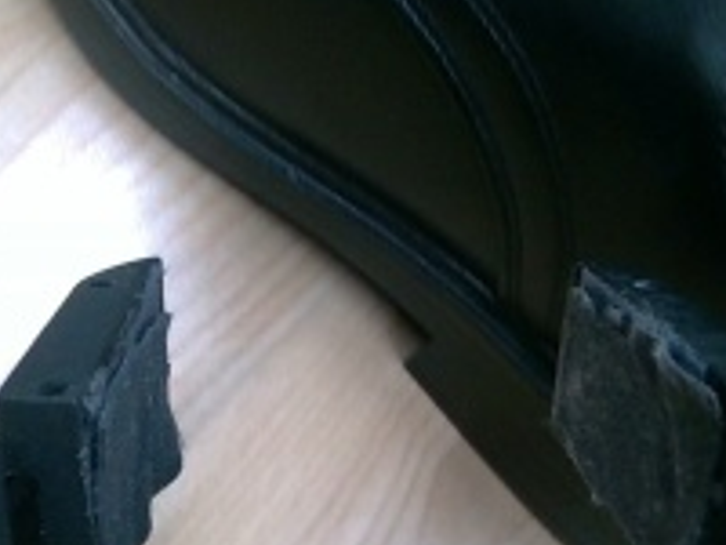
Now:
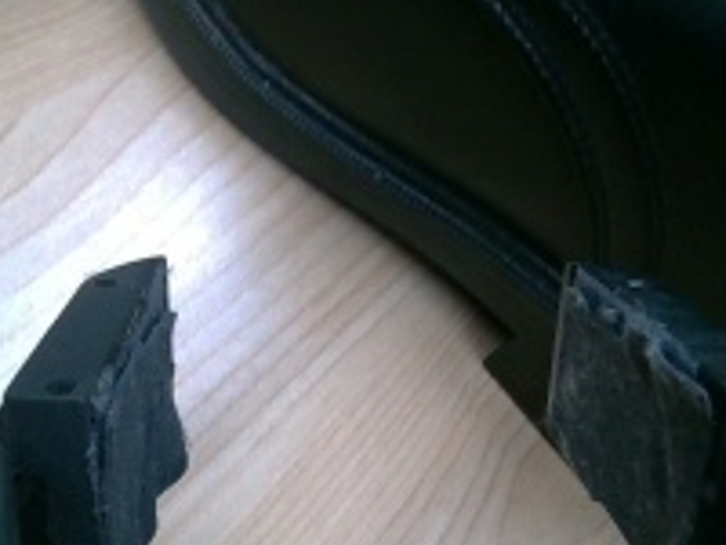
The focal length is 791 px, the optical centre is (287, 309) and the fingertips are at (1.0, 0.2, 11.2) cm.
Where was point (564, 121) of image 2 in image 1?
[474, 126]
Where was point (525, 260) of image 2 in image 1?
[441, 263]
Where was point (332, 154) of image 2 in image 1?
[245, 151]
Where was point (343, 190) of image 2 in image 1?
[258, 189]
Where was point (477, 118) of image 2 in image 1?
[388, 119]
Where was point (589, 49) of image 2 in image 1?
[498, 52]
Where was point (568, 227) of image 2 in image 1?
[479, 231]
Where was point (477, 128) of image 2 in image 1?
[389, 130]
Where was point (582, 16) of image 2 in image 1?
[491, 18]
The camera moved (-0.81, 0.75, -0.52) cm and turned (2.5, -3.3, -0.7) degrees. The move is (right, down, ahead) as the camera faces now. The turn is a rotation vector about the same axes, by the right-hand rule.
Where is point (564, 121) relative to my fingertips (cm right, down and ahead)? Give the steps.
Same point in image 1: (474, 126)
Lens distortion: small
With the camera's turn undone = (474, 126) rotated by (-2.5, 3.3, 0.7) degrees = (523, 162)
Shift in x = 523 - 564 = -41 px
Pixels from centre = 523 - 287 = 236 px
Depth = (focal length * move right - pixels from centre * move ahead) / shift = (791 * (-0.81) - 236 * (-0.52)) / (-41) = (-640.71 - (-122.72)) / (-41) = -517.99 / (-41) = 12.6 cm
Right of the camera = (x - centre x) * depth / focal length = (564 - 287) * 12.6 / 791 = 4.4 cm
Down from the camera = (y - centre y) * depth / focal length = (121 - 309) * 12.6 / 791 = -3.0 cm
From the fingertips = (right, down, depth) - fingertips = (4.4, -3.0, 12.6) - (1.0, 0.2, 11.2) = (3.4, -3.2, 1.4) cm
Is that point where the fingertips would close? no
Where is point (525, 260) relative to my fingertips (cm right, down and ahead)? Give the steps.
Same point in image 1: (441, 263)
Lens distortion: small
With the camera's turn undone = (441, 263) rotated by (-2.5, 3.3, 0.7) degrees = (489, 299)
Shift in y = 299 - 260 = 39 px
Pixels from centre = 299 - 309 = -10 px
Depth = (focal length * move down - pixels from centre * move ahead) / shift = (791 * 0.75 - (-10) * (-0.52)) / 39 = (593.25 - 5.2) / 39 = 588.05 / 39 = 15.1 cm
Right of the camera = (x - centre x) * depth / focal length = (525 - 287) * 15.1 / 791 = 4.5 cm
Down from the camera = (y - centre y) * depth / focal length = (260 - 309) * 15.1 / 791 = -0.9 cm
From the fingertips = (right, down, depth) - fingertips = (4.5, -0.9, 15.1) - (1.0, 0.2, 11.2) = (3.5, -1.1, 3.9) cm
Is that point where the fingertips would close? no
